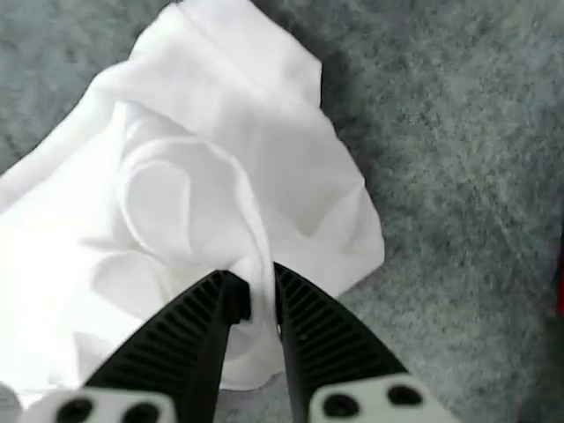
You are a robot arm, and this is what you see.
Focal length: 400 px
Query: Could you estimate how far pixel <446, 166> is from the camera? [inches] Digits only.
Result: 6.7
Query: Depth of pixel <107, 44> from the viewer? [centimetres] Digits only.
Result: 15.5
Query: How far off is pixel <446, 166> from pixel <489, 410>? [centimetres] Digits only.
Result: 12.9
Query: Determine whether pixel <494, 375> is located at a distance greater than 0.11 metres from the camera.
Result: yes
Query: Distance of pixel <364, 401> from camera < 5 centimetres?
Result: no
